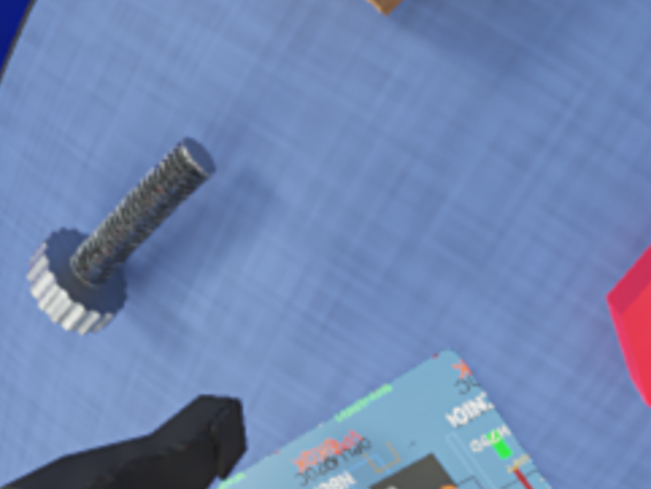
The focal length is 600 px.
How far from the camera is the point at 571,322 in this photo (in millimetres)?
135

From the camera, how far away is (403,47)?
14.0cm

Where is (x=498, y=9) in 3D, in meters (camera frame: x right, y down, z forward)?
(0.039, -0.057, 0.132)

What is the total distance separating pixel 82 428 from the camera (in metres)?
0.183

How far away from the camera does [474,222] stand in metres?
0.140

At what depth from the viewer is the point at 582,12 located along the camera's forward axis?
126 millimetres

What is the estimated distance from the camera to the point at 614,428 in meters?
0.135

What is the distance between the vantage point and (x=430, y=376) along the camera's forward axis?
14.6cm

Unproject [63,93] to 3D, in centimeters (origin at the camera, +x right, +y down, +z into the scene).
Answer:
(-8.2, -4.6, 17.0)

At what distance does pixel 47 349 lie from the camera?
183mm
